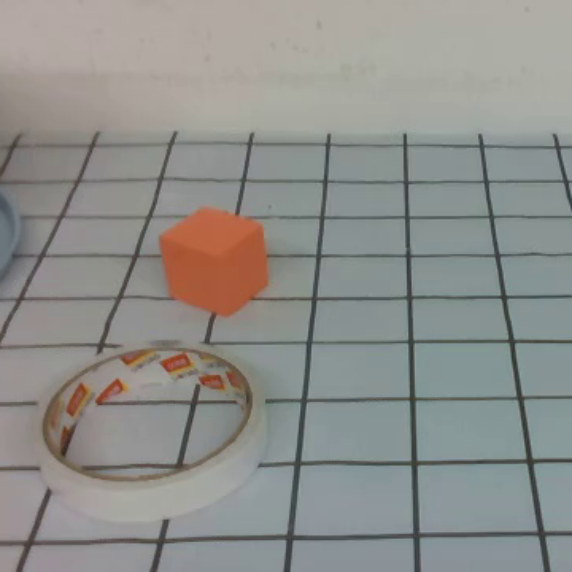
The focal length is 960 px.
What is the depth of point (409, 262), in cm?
53.1
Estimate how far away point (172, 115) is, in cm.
64.5
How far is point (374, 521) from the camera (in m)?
0.372
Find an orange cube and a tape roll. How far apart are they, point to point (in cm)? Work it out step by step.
Orange cube: pixel (213, 250), depth ≈ 47.2 cm
Tape roll: pixel (104, 496), depth ≈ 36.2 cm
Difference in the image plane ≈ 11.0 cm
Depth difference = 47.2 − 36.2 = 11.0 cm
Straight-line distance = √(difference in the image plane² + depth difference²) = √(11.0² + 11.0²) = 15.6 cm
